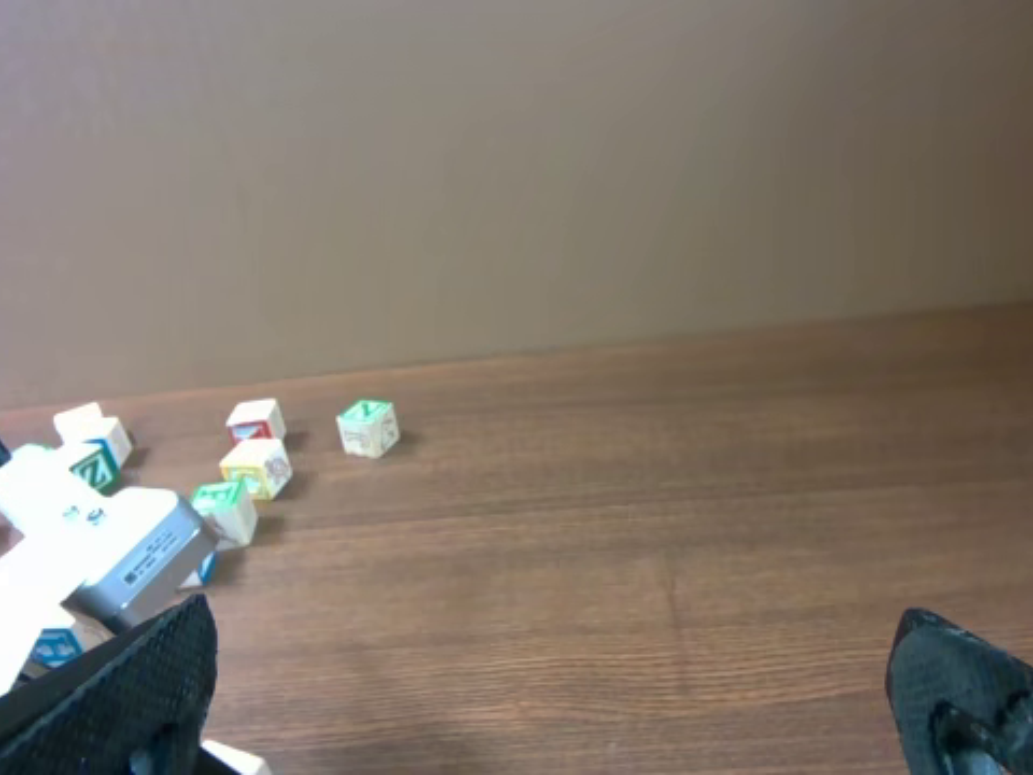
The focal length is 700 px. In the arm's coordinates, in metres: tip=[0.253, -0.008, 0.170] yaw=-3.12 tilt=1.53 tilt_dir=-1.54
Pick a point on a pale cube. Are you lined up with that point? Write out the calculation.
Pale cube: pixel (255, 463)
Going straight down, the gripper lands: below the image
Gap right in the image ≈ -0.207 m
Gap up in the image ≈ 0.305 m
Image right, in the arm's axes = (cos(yaw), sin(yaw)) = (cos(-3.12), sin(-3.12)) = (-1.000, -0.022)
Image up, in the arm's axes = (-sin(yaw), cos(yaw)) = (0.022, -1.000)
Move = gap right * image right + gap up * image up = -0.207 * (-1.000, -0.022) + 0.305 * (0.022, -1.000) = (0.214, -0.300) m
Goal = tip + move = (0.253, -0.008) + (0.214, -0.300) = (0.467, -0.308) m
Distance to move = sqrt(0.214^2 + (-0.300)^2) = 0.369 m
Lined up (within 0.02 m)? 0.369 >= 0.02, so no
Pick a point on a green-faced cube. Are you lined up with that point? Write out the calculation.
Green-faced cube: pixel (371, 433)
Going straight down, the gripper lands: below the image
Gap right in the image ≈ -0.144 m
Gap up in the image ≈ 0.349 m
Image right, in the arm's axes = (cos(yaw), sin(yaw)) = (cos(-3.12), sin(-3.12)) = (-1.000, -0.022)
Image up, in the arm's axes = (-sin(yaw), cos(yaw)) = (0.022, -1.000)
Move = gap right * image right + gap up * image up = -0.144 * (-1.000, -0.022) + 0.349 * (0.022, -1.000) = (0.152, -0.346) m
Goal = tip + move = (0.253, -0.008) + (0.152, -0.346) = (0.405, -0.354) m
Distance to move = sqrt(0.152^2 + (-0.346)^2) = 0.378 m
Lined up (within 0.02 m)? 0.378 >= 0.02, so no
